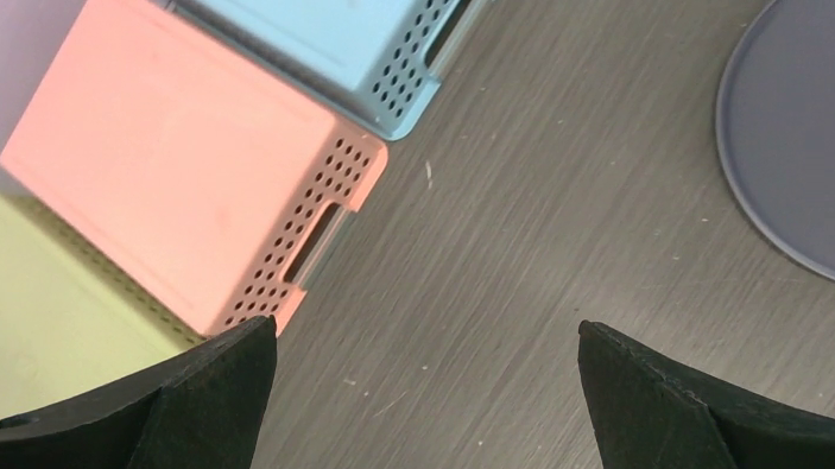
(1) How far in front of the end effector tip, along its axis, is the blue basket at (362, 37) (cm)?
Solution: 27.6 cm
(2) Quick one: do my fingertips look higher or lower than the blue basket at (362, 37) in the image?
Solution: lower
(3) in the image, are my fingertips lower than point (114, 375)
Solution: no
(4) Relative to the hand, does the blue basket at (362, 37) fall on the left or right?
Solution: left
